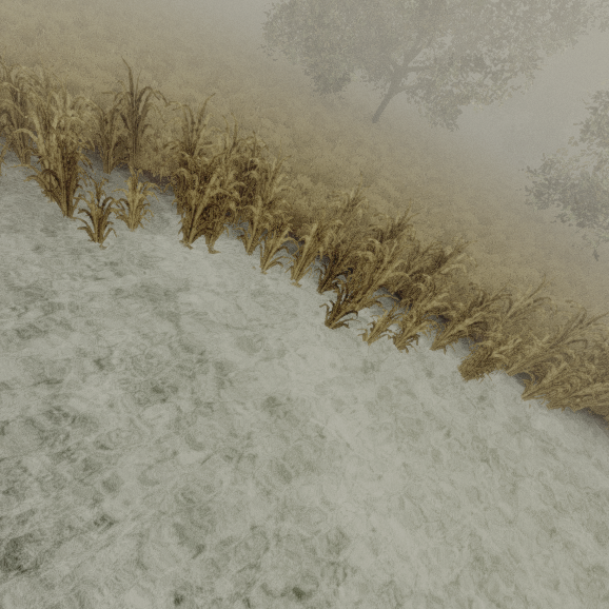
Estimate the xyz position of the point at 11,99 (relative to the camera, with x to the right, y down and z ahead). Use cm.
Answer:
(-491, -342, 550)

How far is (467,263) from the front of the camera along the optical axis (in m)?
10.2

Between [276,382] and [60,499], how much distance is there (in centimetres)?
291

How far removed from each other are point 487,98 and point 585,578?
20674 mm

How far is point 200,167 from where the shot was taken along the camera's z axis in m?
5.95

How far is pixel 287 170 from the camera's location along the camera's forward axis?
34.3ft

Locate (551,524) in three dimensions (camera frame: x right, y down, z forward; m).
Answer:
(3.94, 3.52, 5.50)

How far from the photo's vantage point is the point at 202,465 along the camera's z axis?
3.97m

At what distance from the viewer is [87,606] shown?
2.77 m

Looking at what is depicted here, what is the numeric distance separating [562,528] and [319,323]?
16.8 ft

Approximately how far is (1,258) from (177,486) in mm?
4095

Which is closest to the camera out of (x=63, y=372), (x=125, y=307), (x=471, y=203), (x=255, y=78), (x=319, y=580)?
(x=319, y=580)

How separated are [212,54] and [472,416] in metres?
20.8

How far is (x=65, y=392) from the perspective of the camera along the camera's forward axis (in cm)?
385

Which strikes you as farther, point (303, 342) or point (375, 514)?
point (303, 342)

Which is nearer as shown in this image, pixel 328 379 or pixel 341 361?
pixel 328 379

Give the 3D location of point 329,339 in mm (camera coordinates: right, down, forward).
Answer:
(455, 674, 6376)

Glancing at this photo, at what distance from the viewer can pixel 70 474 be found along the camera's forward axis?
334cm

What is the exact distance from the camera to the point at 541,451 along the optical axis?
6525mm

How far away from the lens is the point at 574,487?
6231 mm

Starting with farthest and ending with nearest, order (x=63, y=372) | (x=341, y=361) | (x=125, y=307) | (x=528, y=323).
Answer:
(x=528, y=323) → (x=341, y=361) → (x=125, y=307) → (x=63, y=372)

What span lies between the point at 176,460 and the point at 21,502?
4.67ft

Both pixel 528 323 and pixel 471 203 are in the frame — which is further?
pixel 471 203
